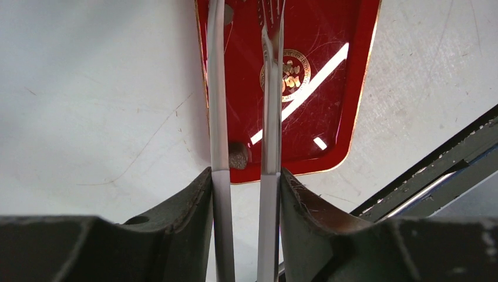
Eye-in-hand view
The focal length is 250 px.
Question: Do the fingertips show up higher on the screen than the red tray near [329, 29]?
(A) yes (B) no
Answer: B

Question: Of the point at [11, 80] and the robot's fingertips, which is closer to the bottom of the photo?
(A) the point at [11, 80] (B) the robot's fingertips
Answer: B

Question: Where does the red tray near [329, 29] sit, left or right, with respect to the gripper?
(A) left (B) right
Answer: B

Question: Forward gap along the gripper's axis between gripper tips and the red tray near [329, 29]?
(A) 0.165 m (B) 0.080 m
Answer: A

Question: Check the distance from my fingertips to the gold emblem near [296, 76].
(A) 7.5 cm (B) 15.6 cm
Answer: B

